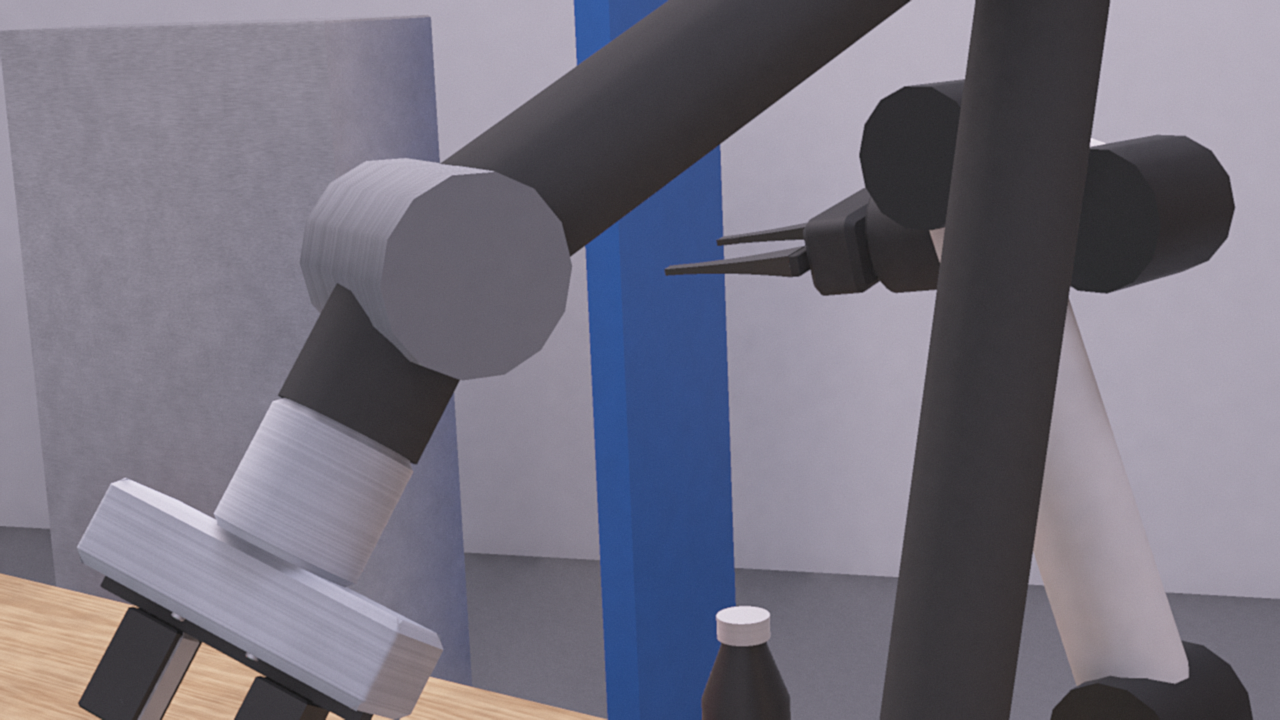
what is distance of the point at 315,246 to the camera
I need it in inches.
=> Looks like 28.7 inches.
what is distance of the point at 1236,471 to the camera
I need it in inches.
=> Looks like 169.7 inches.
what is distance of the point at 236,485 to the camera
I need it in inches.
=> Looks like 27.4 inches.
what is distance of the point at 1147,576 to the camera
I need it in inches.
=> Looks like 40.1 inches.
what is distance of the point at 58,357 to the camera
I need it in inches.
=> Looks like 147.3 inches.
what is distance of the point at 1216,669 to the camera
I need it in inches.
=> Looks like 40.8 inches.
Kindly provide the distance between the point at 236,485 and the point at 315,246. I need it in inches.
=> Straight line: 3.8 inches.
